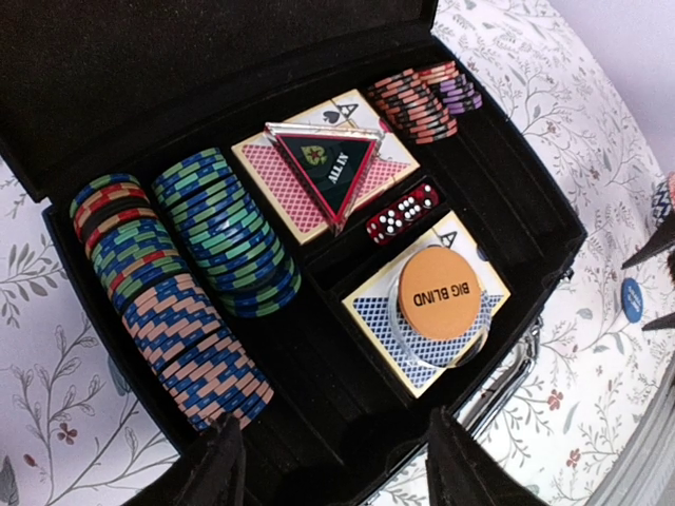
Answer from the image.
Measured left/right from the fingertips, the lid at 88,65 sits 11 cm to the left.
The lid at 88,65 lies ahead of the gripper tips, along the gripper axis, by 8 cm.
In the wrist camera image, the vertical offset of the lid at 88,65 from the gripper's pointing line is 11 cm up.
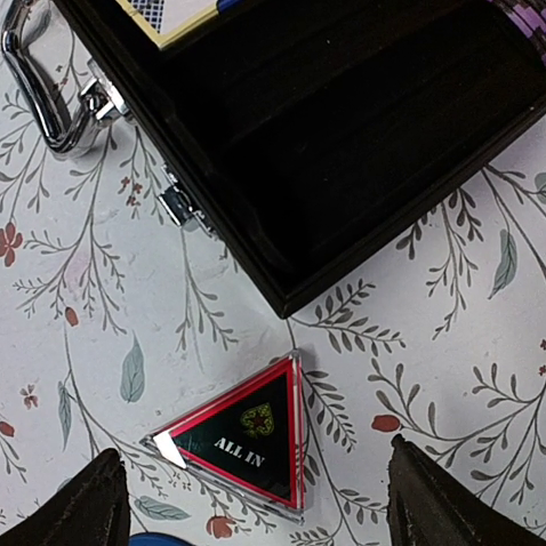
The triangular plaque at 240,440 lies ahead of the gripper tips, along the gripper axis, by 3 cm.
